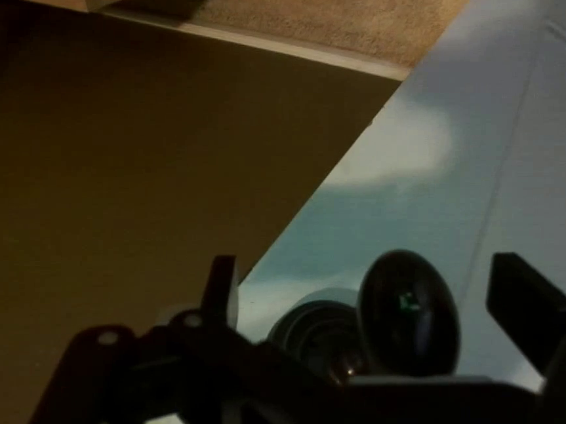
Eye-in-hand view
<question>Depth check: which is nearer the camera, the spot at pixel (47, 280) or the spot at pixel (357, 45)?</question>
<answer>The spot at pixel (47, 280)</answer>
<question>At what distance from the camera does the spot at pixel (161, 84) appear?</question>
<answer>0.883 m</answer>
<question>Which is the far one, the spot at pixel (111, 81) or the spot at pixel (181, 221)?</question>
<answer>The spot at pixel (111, 81)</answer>
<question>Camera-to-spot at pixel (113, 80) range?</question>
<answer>0.874 m</answer>
